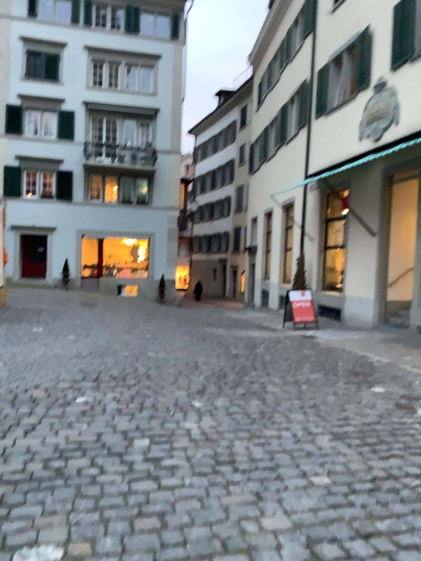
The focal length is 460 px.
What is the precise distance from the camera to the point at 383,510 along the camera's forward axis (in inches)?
104

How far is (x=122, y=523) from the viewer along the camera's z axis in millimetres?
2346

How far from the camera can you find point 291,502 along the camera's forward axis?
2666 millimetres

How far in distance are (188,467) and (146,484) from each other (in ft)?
1.23

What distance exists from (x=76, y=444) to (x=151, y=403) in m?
1.21

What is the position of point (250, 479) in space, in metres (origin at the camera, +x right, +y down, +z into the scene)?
(0.25, 1.30, 2.93)

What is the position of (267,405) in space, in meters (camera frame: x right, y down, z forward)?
(0.59, 1.33, 4.72)

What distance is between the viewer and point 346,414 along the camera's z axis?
14.9 feet

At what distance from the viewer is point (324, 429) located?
4039mm

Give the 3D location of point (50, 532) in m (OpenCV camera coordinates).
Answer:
(-0.77, 1.24, 2.23)

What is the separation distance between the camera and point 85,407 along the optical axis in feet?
13.8

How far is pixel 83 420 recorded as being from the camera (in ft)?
12.6

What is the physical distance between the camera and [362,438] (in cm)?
384

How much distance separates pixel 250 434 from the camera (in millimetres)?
3818
